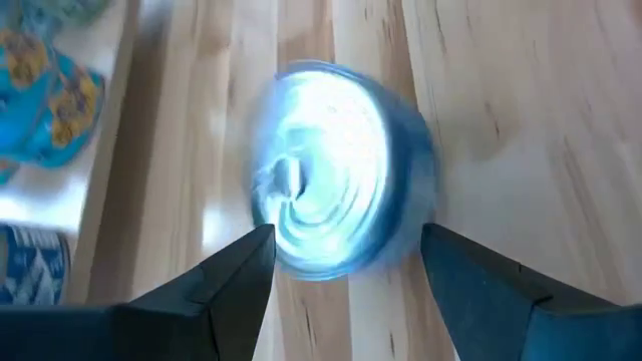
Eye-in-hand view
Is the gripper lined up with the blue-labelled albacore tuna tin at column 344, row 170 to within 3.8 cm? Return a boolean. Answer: True
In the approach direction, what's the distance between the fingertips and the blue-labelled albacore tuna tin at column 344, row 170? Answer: 0.02 m.
